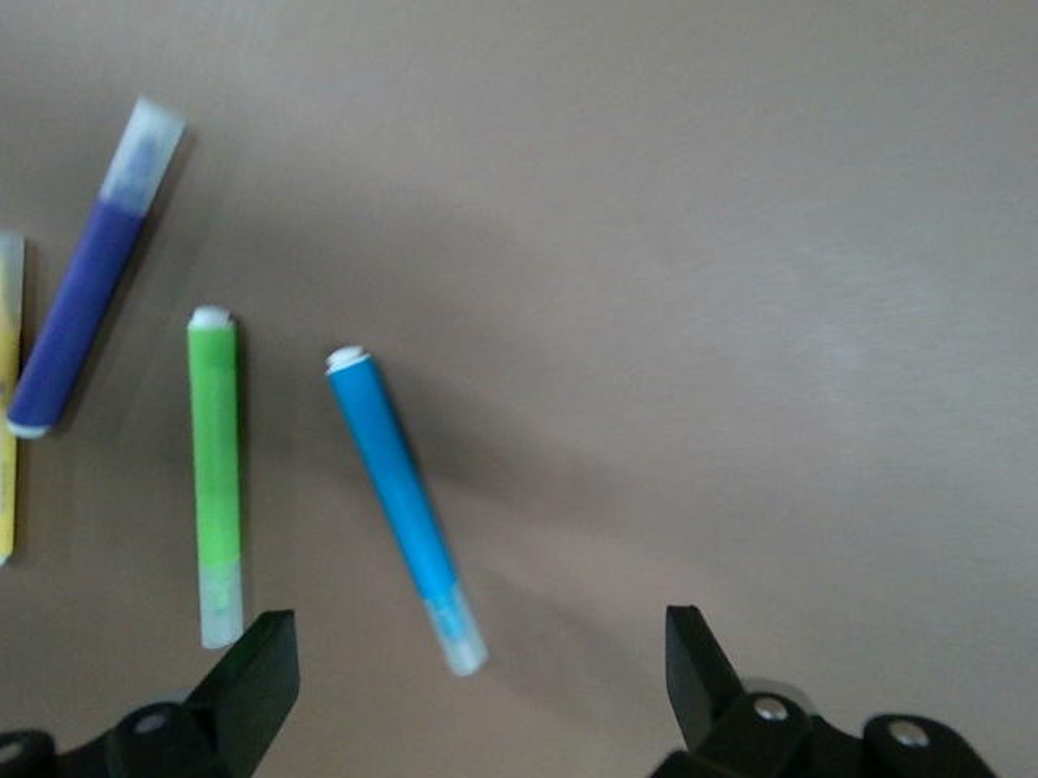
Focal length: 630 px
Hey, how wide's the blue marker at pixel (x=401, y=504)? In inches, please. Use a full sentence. Edge to edge, the blue marker at pixel (x=401, y=504) spans 0.6 inches.
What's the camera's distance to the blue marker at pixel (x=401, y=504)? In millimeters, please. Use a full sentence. From the viewpoint of this photo, the blue marker at pixel (x=401, y=504) is 227 millimeters away.
